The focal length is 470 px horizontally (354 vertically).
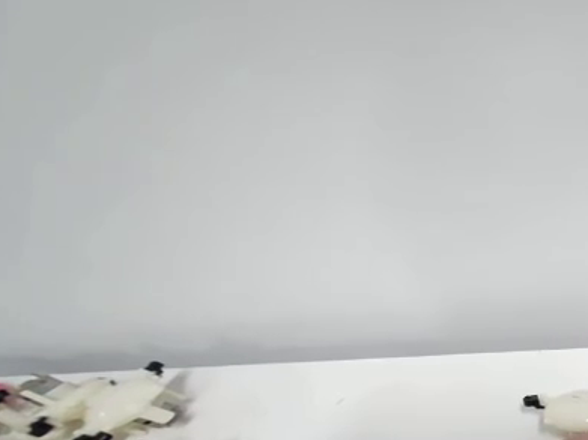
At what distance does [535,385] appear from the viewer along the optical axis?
0.359m

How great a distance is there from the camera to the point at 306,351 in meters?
0.563

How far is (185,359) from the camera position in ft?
2.089

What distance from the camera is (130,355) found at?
67.8 centimetres

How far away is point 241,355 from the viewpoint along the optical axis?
601mm

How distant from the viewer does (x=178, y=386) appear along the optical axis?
1.741 ft
